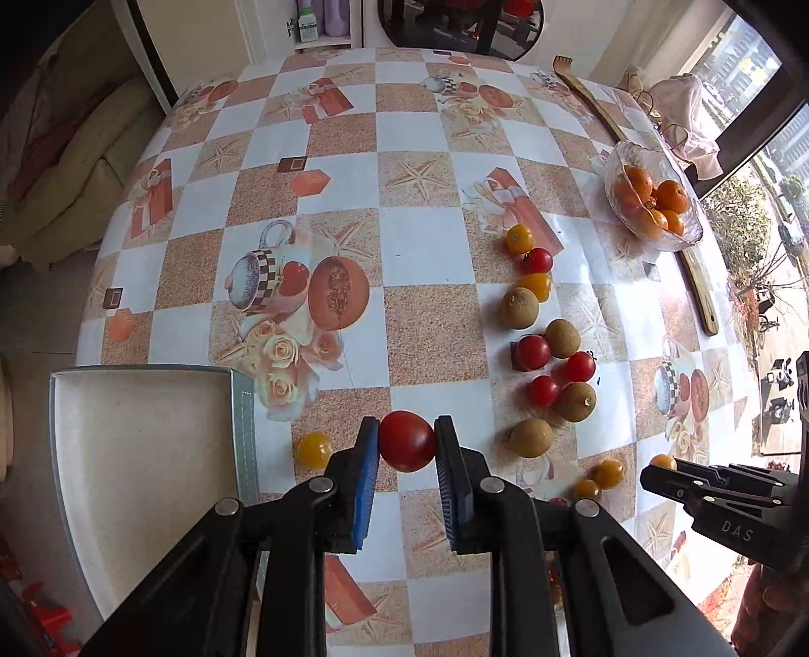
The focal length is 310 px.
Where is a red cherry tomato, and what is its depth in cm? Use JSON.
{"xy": [408, 443], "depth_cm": 10.5}
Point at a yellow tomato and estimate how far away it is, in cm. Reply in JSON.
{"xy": [537, 283], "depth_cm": 19.5}
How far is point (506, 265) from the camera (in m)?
0.216
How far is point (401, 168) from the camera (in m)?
0.230
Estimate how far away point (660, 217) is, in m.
0.204
